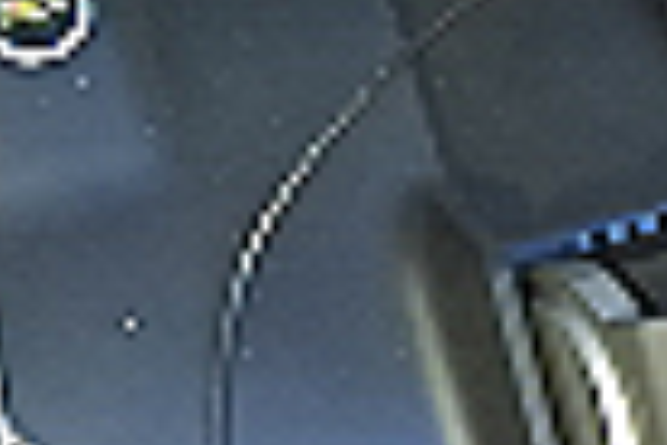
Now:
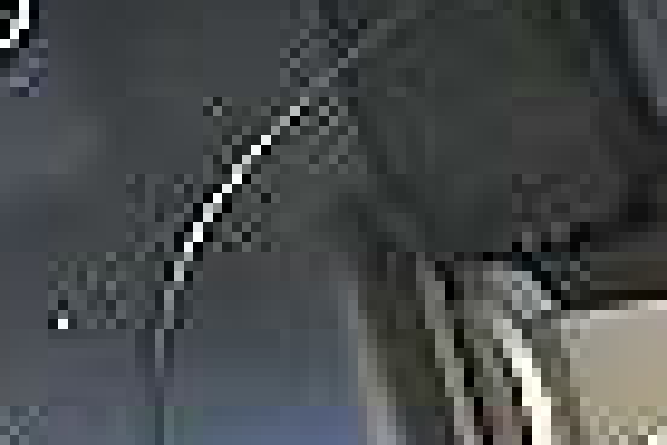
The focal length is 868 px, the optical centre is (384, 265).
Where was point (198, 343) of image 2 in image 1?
[265, 345]
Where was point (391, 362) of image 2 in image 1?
[463, 364]
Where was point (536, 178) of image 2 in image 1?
[622, 165]
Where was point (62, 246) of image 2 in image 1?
[127, 246]
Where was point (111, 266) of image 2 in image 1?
[175, 265]
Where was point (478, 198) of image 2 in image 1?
[559, 187]
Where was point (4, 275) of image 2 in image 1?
[70, 277]
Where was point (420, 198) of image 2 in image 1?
[496, 189]
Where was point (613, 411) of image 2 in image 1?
out of view
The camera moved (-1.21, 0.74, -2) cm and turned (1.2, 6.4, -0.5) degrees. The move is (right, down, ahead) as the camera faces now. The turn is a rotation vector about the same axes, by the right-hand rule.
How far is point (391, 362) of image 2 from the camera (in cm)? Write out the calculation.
In image 1: (463, 364)
Lens distortion: small
Corrected for the turn = (463, 364) rotated by (-1.2, -6.4, 0.5) degrees = (365, 382)
Shift in x = 365 - 391 = -26 px
Pixels from centre = 365 - 384 = -19 px
Depth = (focal length * move right - pixels from centre * move ahead) / shift = (868 * (-1.21) - (-19) * (-2)) / (-26) = (-1050.28 - 38) / (-26) = -1088.28 / (-26) = 41.9 cm
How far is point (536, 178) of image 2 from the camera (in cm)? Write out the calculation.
In image 1: (622, 165)
Lens distortion: small
Corrected for the turn = (622, 165) rotated by (-1.2, -6.4, 0.5) degrees = (521, 187)
Shift in x = 521 - 536 = -15 px
Pixels from centre = 521 - 384 = 137 px
Depth = (focal length * move right - pixels from centre * move ahead) / shift = (868 * (-1.21) - 137 * (-2)) / (-15) = (-1050.28 - (-274)) / (-15) = -776.28 / (-15) = 51.8 cm
